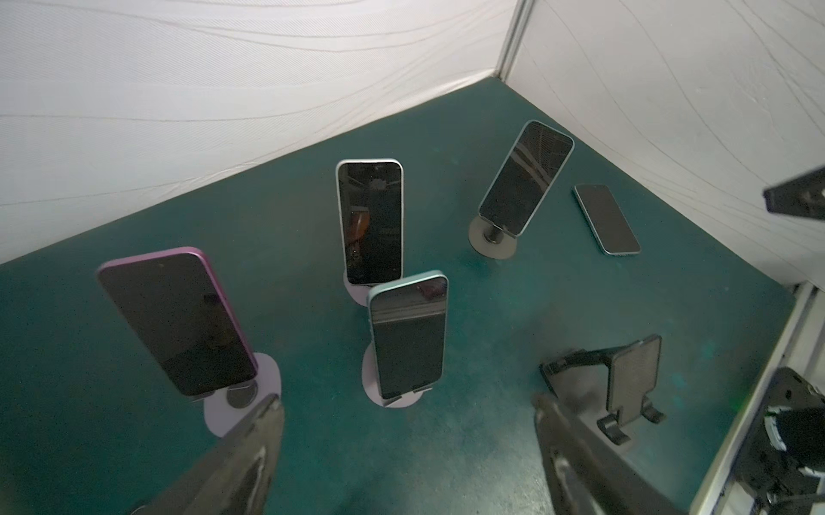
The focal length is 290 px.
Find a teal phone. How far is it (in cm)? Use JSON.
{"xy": [408, 334], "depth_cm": 26.1}
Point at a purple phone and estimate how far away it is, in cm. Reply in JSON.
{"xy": [176, 321], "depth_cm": 23.6}
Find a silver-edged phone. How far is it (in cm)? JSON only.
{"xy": [370, 223], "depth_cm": 32.7}
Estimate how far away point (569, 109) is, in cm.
69.6
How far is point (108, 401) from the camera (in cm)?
31.8
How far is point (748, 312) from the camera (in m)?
0.459
